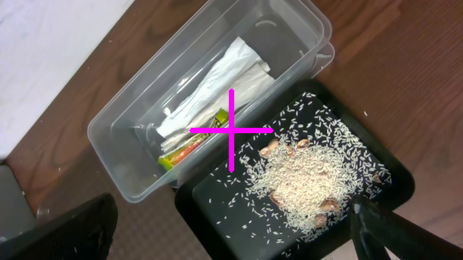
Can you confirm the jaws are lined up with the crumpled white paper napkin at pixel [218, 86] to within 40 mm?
yes

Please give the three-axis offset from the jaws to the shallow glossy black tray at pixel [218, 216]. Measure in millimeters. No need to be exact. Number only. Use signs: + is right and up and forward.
-19, -206, 206

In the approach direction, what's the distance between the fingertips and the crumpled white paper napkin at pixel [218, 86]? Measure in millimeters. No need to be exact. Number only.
281

